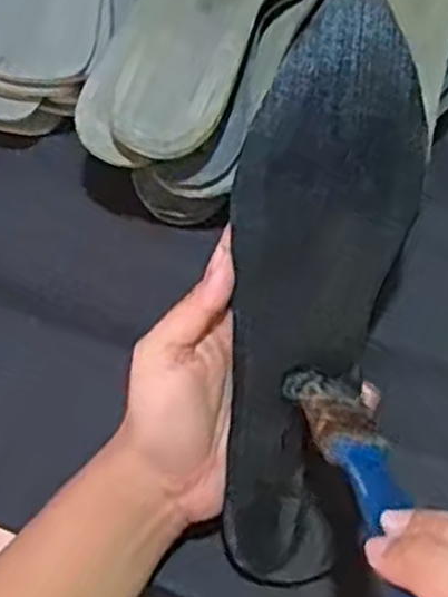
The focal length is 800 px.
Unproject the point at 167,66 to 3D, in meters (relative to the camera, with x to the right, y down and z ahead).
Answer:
(-0.028, -0.115, 0.384)

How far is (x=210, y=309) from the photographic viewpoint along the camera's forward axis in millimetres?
347

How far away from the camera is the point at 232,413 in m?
0.362

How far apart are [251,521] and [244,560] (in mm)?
18

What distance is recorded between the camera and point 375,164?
34.8 centimetres

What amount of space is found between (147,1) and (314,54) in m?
0.115

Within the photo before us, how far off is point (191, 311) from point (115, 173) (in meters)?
0.132

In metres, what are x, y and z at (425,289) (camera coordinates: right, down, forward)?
(0.102, -0.006, 0.420)

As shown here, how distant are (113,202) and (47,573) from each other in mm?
197

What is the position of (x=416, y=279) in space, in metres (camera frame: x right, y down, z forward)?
(0.098, -0.011, 0.421)

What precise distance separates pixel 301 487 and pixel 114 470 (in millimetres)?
83

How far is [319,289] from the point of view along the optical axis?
0.357 m

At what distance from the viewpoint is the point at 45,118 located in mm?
450

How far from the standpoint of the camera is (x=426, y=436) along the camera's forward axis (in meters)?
0.401

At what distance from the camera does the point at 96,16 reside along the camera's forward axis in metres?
0.423

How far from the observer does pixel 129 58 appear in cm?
38.7

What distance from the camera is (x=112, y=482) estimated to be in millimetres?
351
